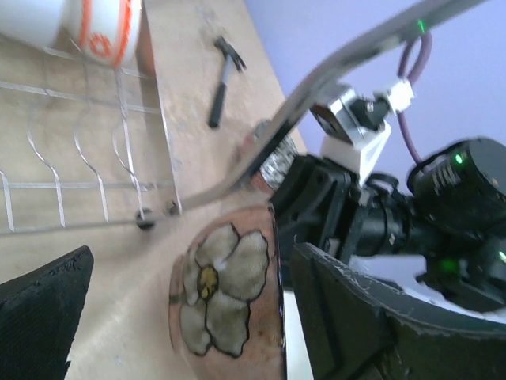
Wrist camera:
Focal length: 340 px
Input: Is the fingertip distance to the tan floral bowl at (227, 300) shorter than 9cm?
Output: yes
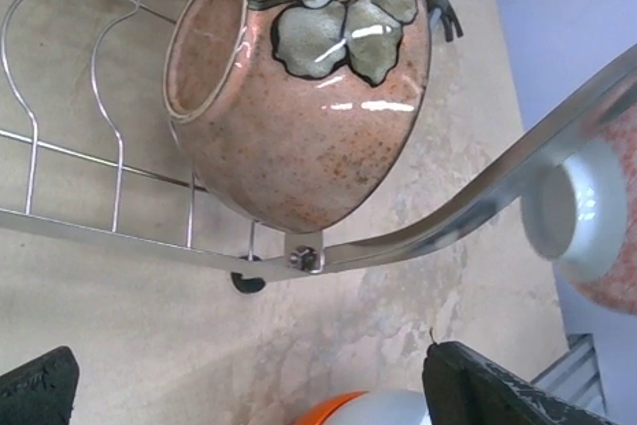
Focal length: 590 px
Input: Is the fingertip distance to the floral bowl at (300, 45) shorter than 30cm?
Output: yes
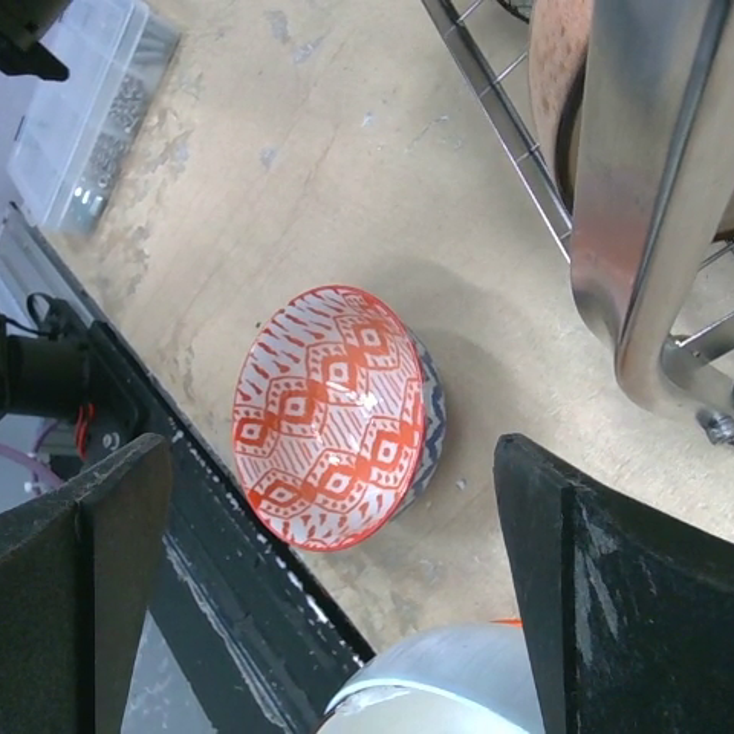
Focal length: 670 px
Input: Is the fingertip distance to the white-and-orange bowl at (338, 396) shorter than 9cm?
Output: no
